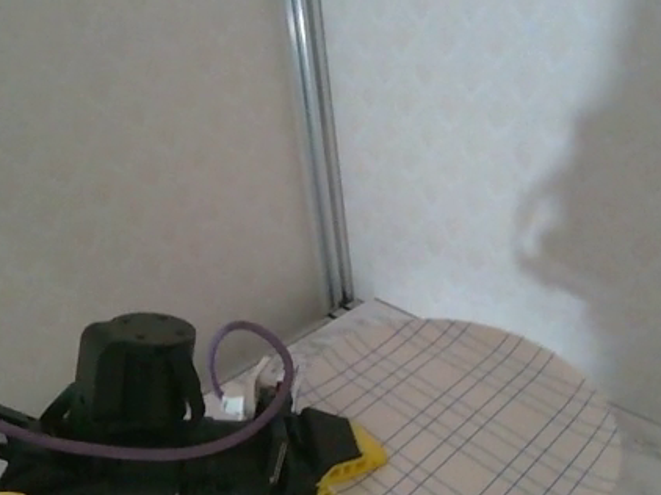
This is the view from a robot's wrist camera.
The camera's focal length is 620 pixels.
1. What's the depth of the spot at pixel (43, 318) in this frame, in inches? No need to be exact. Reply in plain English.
The distance from the camera to the spot at pixel (43, 318) is 26 in.
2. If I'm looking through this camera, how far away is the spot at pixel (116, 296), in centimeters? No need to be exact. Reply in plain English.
The depth of the spot at pixel (116, 296) is 73 cm.
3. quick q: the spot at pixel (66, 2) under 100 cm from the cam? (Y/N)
Y.
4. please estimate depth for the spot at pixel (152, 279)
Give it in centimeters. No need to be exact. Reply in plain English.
The spot at pixel (152, 279) has a depth from the camera of 76 cm.
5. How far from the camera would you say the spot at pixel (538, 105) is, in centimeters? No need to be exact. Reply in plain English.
The camera is separated from the spot at pixel (538, 105) by 60 cm.
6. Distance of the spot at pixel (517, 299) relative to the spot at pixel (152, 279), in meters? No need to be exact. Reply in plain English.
The segment joining the spot at pixel (152, 279) and the spot at pixel (517, 299) has a length of 0.44 m.
